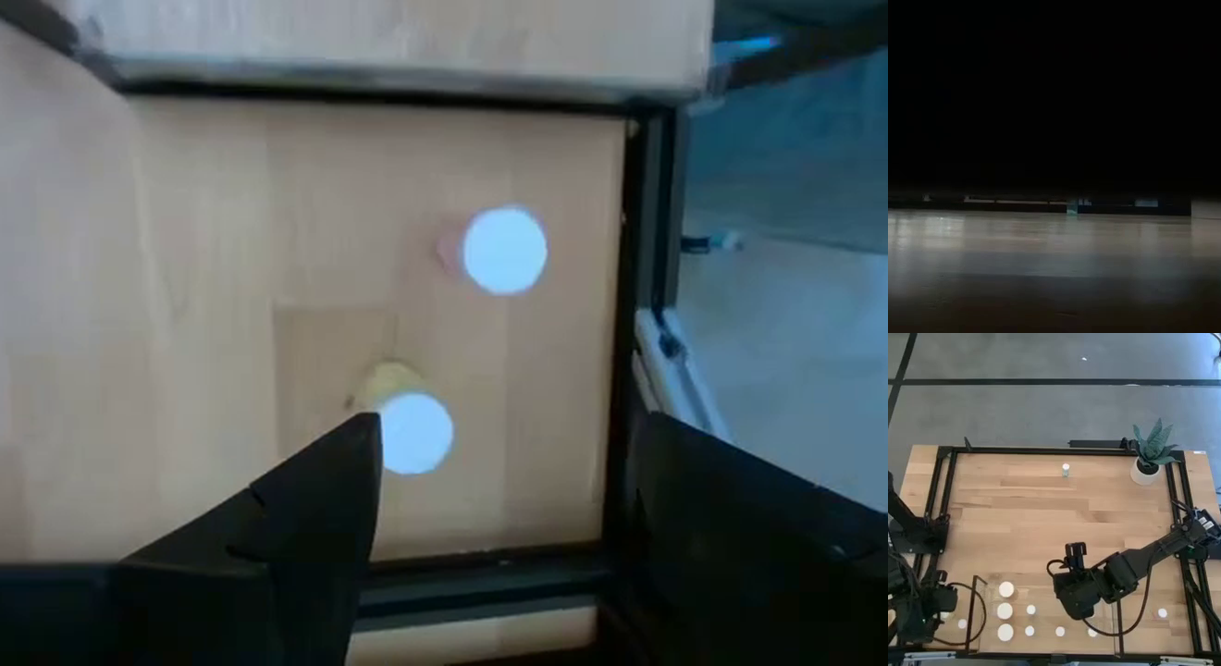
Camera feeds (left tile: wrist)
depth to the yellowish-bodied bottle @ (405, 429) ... 0.186 meters
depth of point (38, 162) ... 0.210 meters
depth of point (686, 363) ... 0.247 meters
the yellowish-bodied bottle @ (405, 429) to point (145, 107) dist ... 0.148 meters
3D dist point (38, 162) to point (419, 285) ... 0.143 meters
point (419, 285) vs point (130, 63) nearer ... point (130, 63)
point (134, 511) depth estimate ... 0.236 meters
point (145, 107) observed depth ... 0.214 meters
